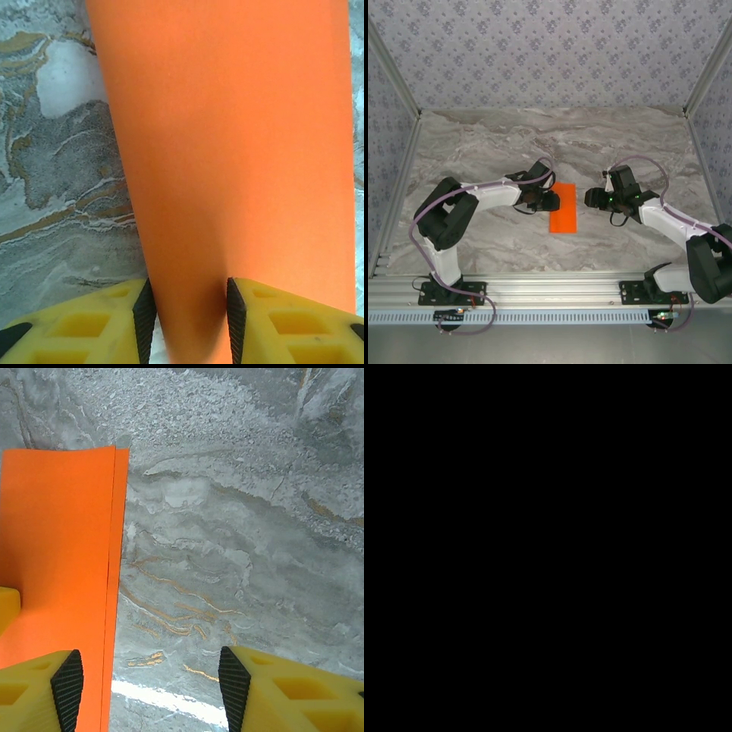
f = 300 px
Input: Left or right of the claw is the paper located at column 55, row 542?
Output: left
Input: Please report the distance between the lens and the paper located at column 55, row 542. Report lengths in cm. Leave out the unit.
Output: 18.7
